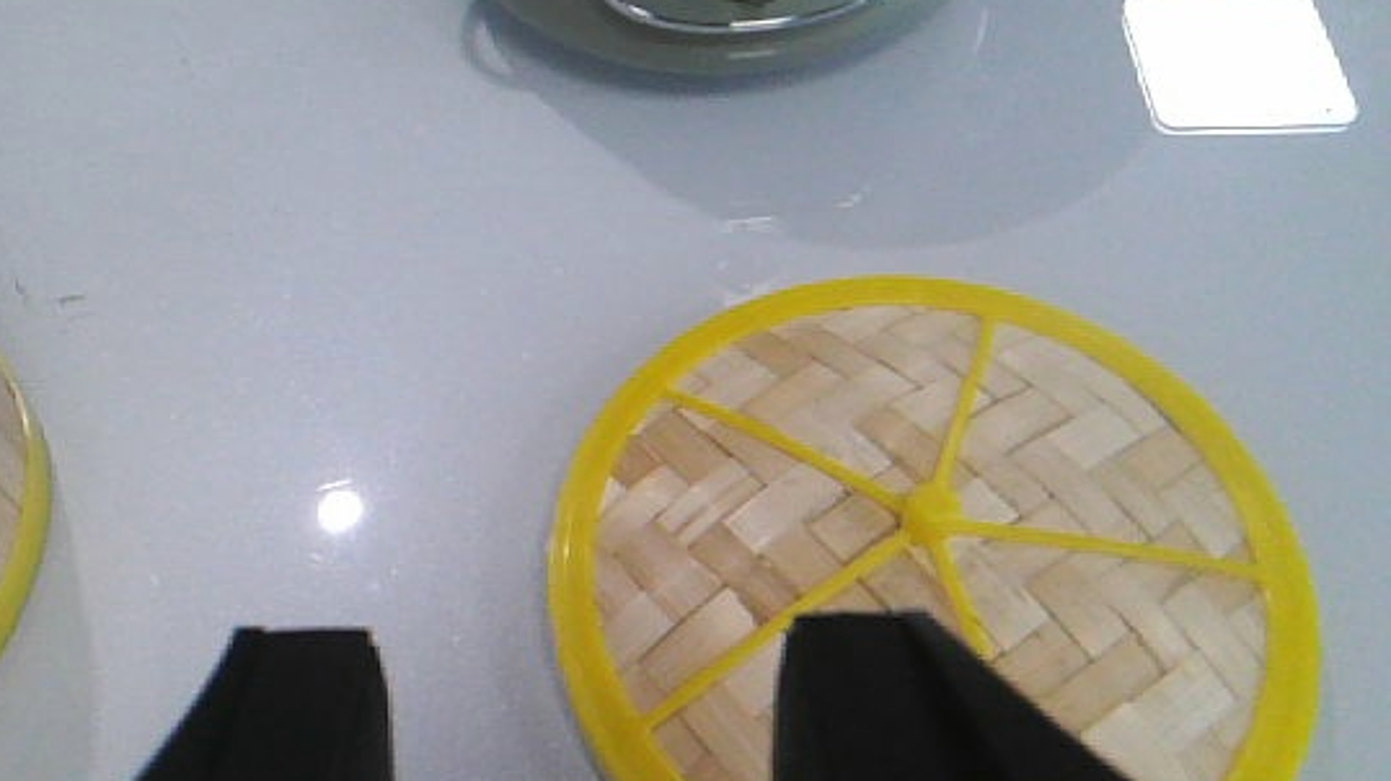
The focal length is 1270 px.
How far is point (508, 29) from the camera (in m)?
0.563
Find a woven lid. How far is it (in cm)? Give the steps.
Position in the image: (882, 443)
Edge pixels: (559, 654), (1283, 515)
Span in pixels = sqrt((1283 - 559)^2 + (654 - 515)^2) = 737 px
True span: about 21.9 cm
Depth = focal length * true span / span in pixels = 1270 * 21.9 / 737 = 37.7 cm
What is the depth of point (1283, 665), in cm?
35.4
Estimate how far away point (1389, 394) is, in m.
0.427
